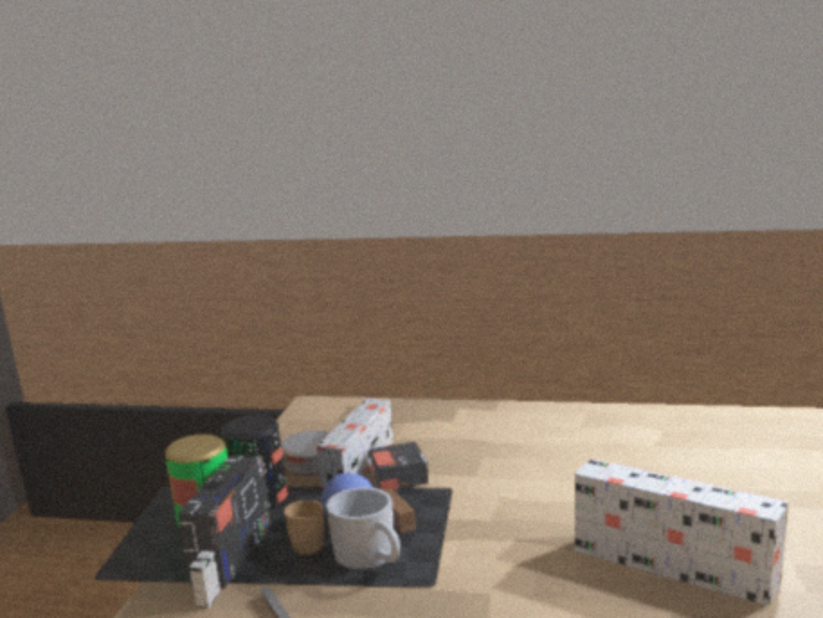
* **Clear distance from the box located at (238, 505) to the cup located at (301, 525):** 0.043m
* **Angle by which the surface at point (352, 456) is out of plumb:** 0 degrees
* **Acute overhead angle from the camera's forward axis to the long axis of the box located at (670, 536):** 54 degrees
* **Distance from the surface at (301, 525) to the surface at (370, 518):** 0.093m
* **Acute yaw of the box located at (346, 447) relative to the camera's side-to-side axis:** 69 degrees
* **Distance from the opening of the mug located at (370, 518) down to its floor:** 0.063m
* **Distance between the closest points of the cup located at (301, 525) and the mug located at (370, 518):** 0.012m
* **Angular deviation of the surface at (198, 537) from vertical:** 0 degrees
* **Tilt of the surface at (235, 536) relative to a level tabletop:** 90 degrees
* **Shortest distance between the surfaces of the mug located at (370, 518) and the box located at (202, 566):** 0.138m
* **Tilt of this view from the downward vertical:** 73 degrees
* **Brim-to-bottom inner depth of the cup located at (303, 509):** 0.048m
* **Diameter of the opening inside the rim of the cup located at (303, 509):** 0.043m
